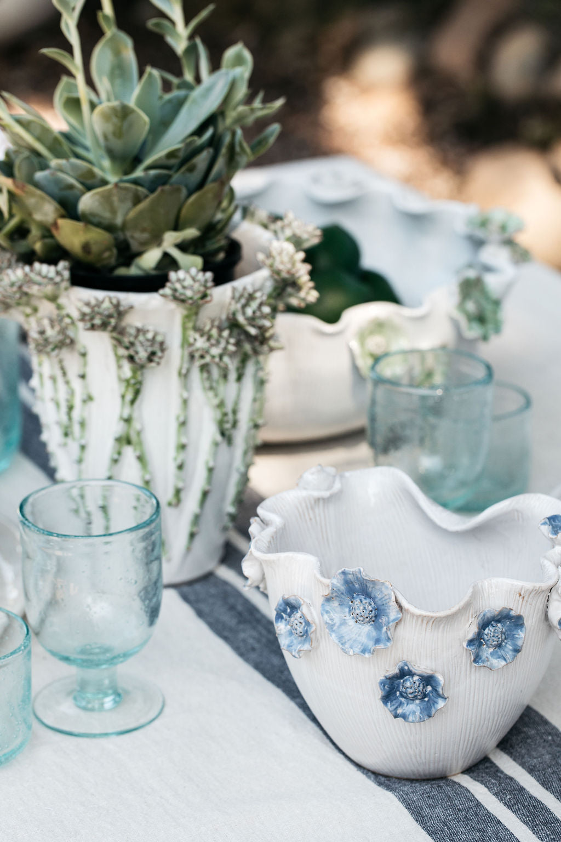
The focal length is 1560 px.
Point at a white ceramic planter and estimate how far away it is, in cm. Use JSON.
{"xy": [152, 417], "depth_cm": 106.9}
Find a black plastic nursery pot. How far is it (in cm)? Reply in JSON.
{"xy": [155, 279], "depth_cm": 104.5}
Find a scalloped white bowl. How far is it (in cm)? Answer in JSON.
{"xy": [422, 317], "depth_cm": 124.7}
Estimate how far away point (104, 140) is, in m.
1.024
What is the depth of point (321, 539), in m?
0.978
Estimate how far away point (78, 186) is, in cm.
102.5
